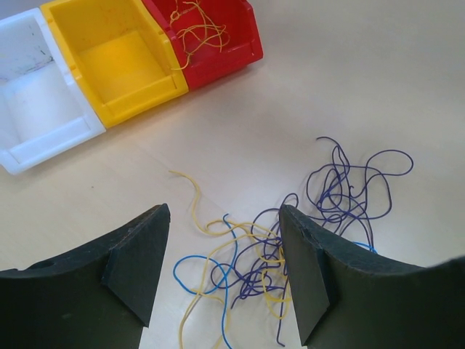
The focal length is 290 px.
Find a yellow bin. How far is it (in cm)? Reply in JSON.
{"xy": [120, 57], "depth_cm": 43.2}
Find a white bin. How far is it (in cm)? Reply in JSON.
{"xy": [47, 116], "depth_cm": 39.4}
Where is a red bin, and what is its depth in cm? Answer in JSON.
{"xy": [211, 63], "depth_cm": 38.2}
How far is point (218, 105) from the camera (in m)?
0.409
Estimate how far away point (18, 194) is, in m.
0.357
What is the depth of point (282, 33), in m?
0.461
